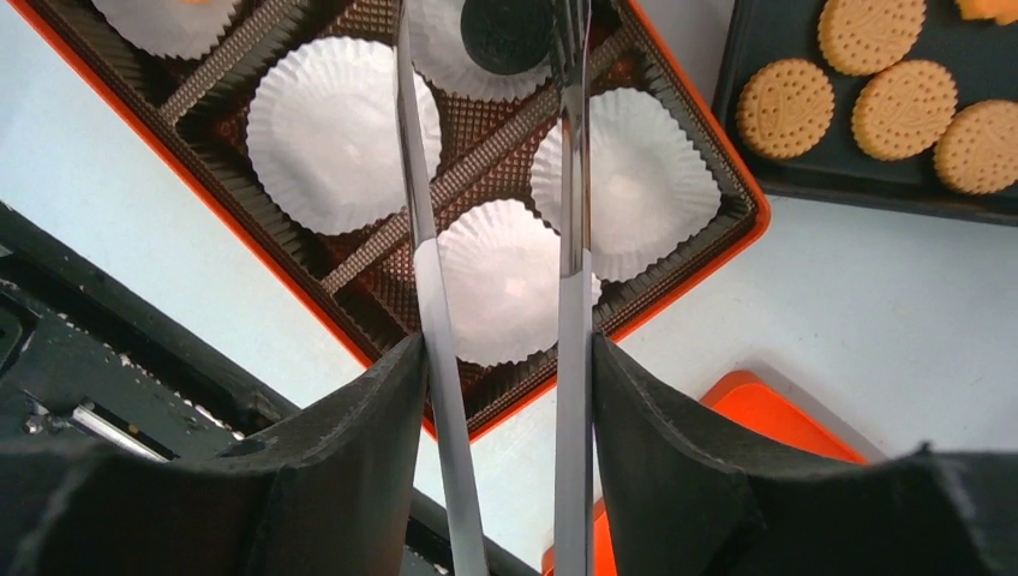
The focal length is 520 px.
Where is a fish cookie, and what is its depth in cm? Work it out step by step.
Pixel: (786, 101)
Endpoints: (785, 59), (785, 159)
Size in the image = 159 - 59 = 100 px
Physical size ≈ 4.9 cm
Distance = focal length · physical size / size in the image = 520 · 4.9 / 100 = 25.5 cm
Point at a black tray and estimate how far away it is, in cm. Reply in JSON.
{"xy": [836, 174], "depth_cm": 28.0}
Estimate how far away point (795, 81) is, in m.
0.257
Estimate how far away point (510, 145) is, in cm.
24.2
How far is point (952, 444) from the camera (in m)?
0.330
